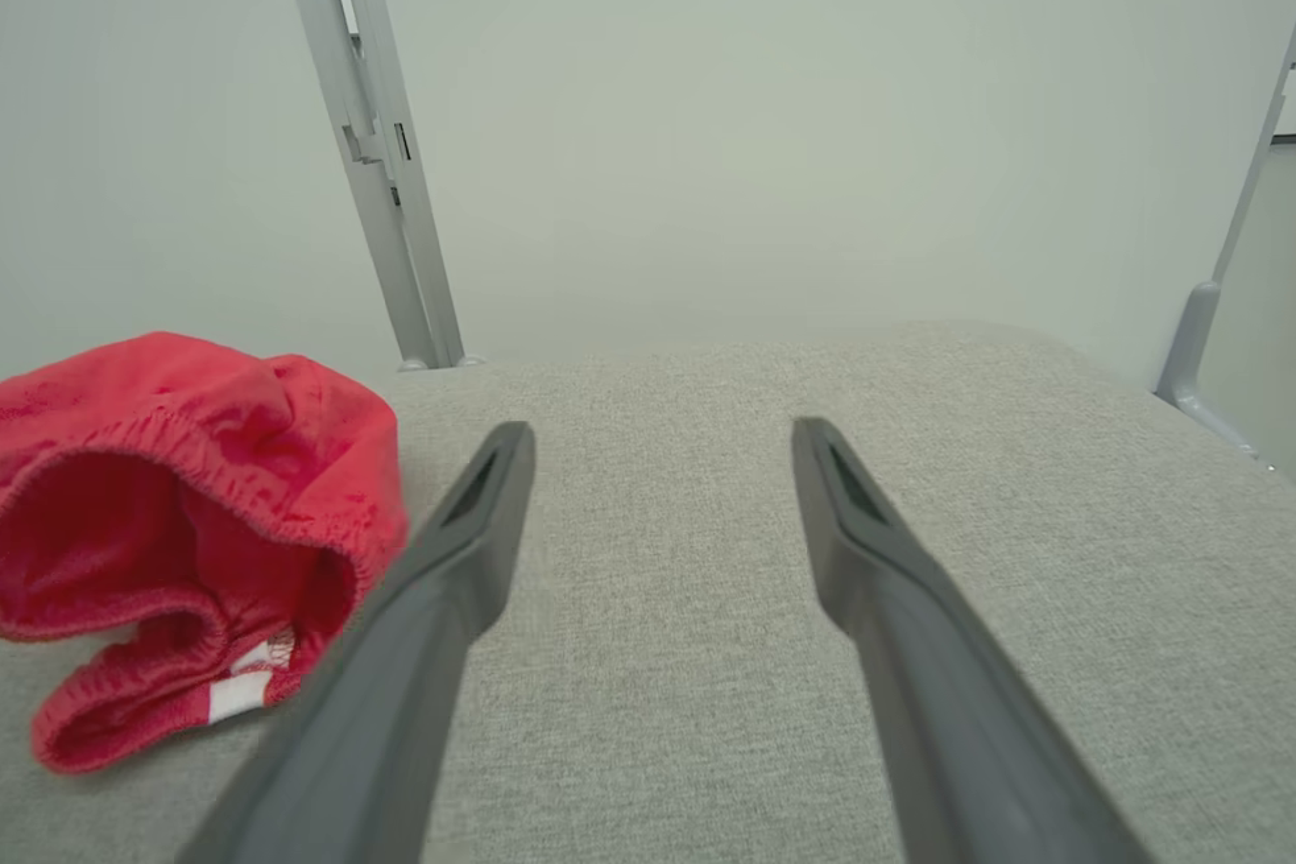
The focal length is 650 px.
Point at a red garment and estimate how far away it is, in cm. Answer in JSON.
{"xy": [212, 437], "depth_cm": 20.3}
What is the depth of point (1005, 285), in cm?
78.9
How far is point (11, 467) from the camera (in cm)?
19.2
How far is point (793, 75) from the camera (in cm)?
65.7
